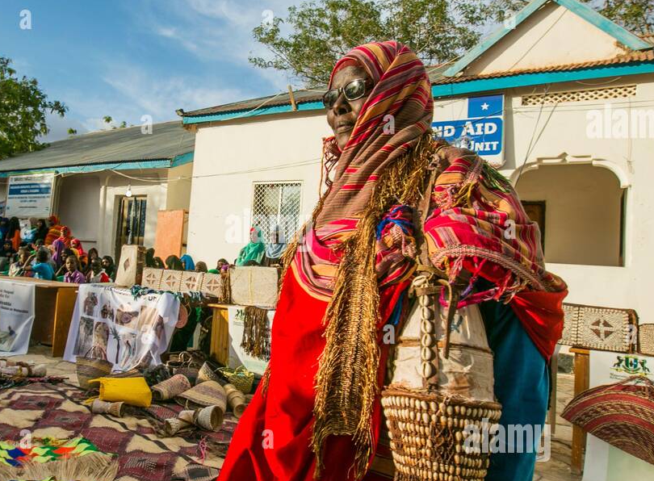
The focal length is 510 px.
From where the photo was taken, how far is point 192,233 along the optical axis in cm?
1175

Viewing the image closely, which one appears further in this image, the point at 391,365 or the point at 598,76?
the point at 598,76

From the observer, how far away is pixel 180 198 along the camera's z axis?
1311 centimetres

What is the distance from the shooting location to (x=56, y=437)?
4.08 metres

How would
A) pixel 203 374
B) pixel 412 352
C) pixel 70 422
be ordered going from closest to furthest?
pixel 412 352 < pixel 70 422 < pixel 203 374

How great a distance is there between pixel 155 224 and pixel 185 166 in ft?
6.02

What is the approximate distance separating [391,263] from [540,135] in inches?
338

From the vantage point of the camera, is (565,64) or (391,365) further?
(565,64)

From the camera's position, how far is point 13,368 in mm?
6000

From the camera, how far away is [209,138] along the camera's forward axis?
11.9 m

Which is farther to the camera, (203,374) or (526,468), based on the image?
(203,374)

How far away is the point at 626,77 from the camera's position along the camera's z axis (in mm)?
8575

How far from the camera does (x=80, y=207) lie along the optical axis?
607 inches

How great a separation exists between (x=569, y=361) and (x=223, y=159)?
26.5 feet

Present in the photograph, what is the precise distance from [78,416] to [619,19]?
52.8 ft

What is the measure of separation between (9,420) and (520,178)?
988cm

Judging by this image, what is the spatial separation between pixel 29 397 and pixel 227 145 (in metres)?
7.58

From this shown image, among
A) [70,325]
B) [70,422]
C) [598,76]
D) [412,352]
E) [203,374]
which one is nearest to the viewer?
[412,352]

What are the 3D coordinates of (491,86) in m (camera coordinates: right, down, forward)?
(2.75, -2.61, 9.30)

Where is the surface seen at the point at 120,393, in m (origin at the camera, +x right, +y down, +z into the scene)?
(-2.16, 1.60, 5.08)

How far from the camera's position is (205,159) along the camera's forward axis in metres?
11.8

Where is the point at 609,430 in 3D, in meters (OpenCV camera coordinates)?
(2.09, 1.43, 4.02)

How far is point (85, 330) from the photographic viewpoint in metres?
7.07
